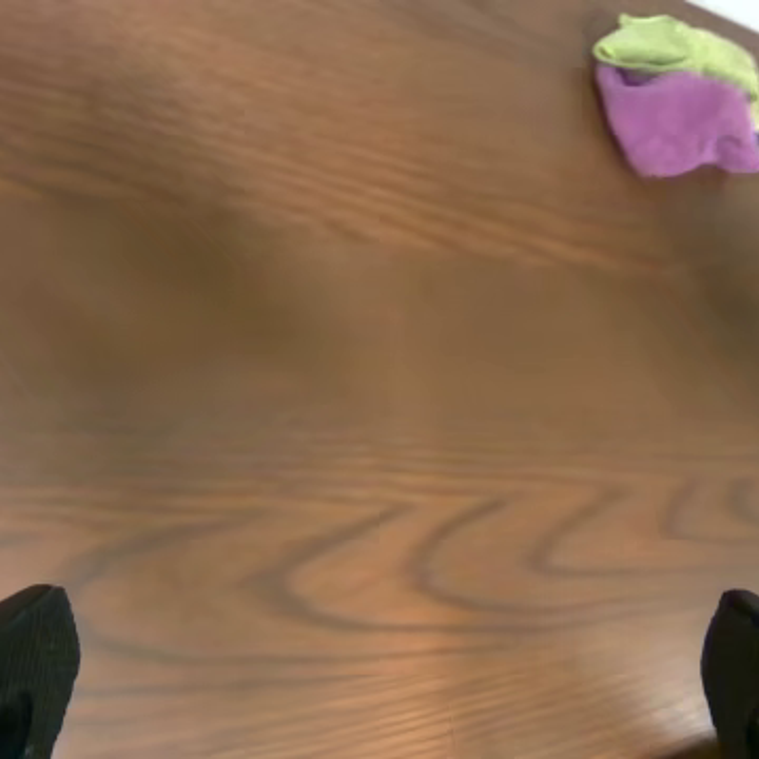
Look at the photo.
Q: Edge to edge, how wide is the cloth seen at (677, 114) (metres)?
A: 0.088 metres
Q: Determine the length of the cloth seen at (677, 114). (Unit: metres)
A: 0.134 metres
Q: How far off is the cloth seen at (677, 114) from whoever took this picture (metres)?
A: 0.606 metres
